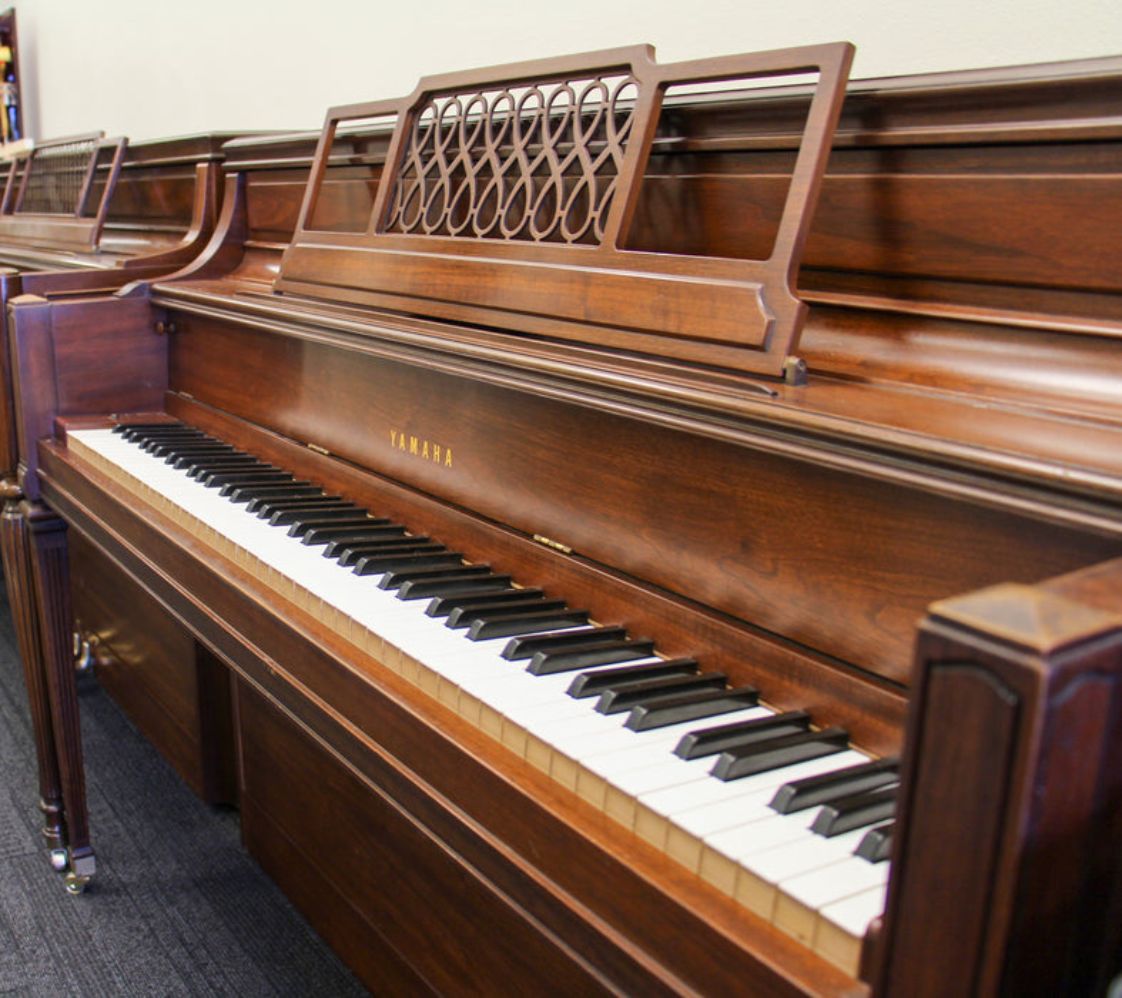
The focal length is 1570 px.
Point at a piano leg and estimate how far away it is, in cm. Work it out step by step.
Location: (60, 677)
Endpoints: (40, 503), (80, 891)
Apparent size = √((80 − 40)² + (891 − 503)²) = 390 px
True size ≈ 50.9 cm
Depth = focal length × true size / apparent size = 1570 × 50.9 / 390 = 204.9 cm
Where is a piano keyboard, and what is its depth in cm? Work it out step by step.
Location: (552, 686)
Endpoints: (67, 435), (883, 880)
Apparent size = √((883 − 67)² + (880 − 435)²) = 929 px
True size ≈ 71.8 cm
Depth = focal length × true size / apparent size = 1570 × 71.8 / 929 = 121.3 cm
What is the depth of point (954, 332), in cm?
124.4
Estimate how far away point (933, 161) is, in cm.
124.1
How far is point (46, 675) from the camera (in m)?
2.077
